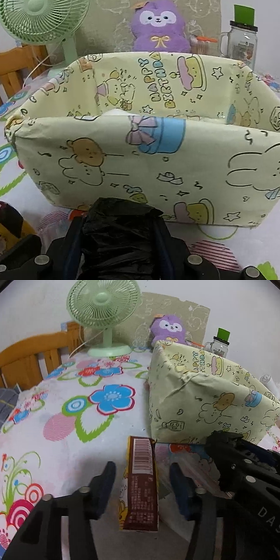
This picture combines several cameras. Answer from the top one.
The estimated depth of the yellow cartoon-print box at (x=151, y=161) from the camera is 108 millimetres.
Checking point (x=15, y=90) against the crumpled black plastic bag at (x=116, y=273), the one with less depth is the crumpled black plastic bag at (x=116, y=273).
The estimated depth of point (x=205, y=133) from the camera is 92 millimetres.
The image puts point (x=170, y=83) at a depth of 227 millimetres.
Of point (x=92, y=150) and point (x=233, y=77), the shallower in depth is point (x=92, y=150).
